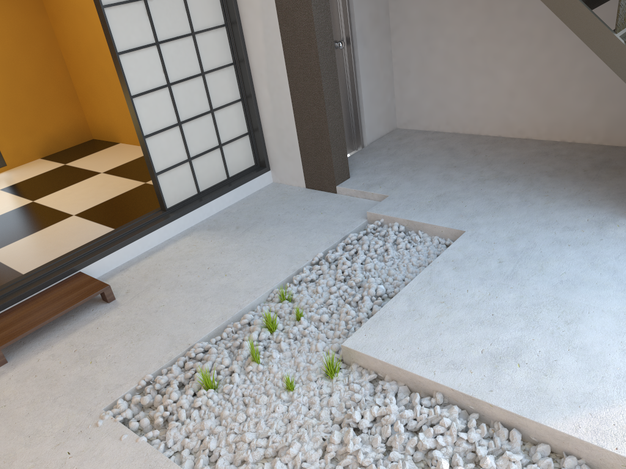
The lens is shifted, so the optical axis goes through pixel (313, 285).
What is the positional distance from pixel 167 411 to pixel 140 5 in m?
2.55

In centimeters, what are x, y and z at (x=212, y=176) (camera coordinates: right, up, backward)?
(-76, 82, -409)

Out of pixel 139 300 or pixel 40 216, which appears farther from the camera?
pixel 40 216

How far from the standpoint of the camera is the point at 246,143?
4261 mm

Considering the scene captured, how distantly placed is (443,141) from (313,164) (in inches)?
47.0

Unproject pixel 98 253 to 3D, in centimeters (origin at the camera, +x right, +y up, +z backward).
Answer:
(-136, 20, -343)

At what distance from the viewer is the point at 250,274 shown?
3195 millimetres

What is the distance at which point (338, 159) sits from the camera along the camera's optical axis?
3.94m

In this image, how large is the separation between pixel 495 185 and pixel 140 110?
7.82 ft

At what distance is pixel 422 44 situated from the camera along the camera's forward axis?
14.5 ft

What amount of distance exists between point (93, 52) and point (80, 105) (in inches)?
33.2

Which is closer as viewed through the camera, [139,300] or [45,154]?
[139,300]

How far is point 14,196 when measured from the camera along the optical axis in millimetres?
4717

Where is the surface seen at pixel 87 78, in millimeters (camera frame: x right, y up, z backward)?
(-2302, 2117, -5515)

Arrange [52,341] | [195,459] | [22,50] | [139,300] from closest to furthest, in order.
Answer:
[195,459] < [52,341] < [139,300] < [22,50]

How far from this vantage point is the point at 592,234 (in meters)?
2.89

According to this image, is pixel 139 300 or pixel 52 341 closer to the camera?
pixel 52 341

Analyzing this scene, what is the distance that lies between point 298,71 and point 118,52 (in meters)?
1.16

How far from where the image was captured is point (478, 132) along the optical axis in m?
4.49

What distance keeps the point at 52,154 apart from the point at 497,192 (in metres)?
4.62

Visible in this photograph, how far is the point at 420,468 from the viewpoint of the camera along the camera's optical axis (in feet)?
6.34

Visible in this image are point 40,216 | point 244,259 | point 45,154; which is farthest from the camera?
point 45,154

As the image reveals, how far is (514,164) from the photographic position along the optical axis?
12.6ft
